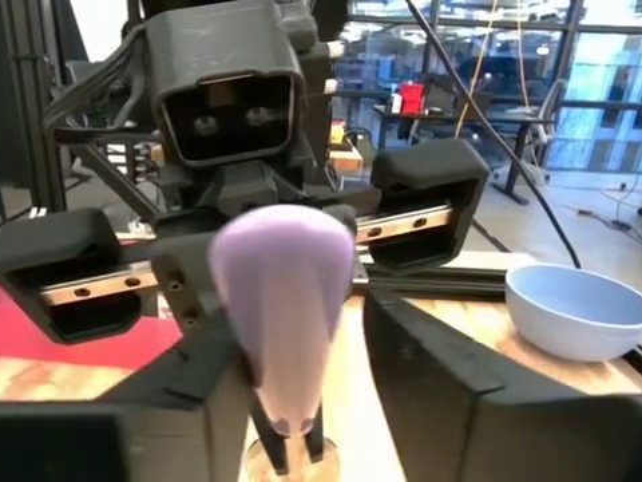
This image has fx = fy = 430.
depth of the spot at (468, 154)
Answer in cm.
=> 17 centimeters
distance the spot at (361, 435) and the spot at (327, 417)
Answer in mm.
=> 36 millimeters
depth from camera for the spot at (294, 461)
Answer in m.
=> 0.14 meters
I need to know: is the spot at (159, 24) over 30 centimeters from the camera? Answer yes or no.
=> no
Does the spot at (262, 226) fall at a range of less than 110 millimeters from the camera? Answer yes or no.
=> yes
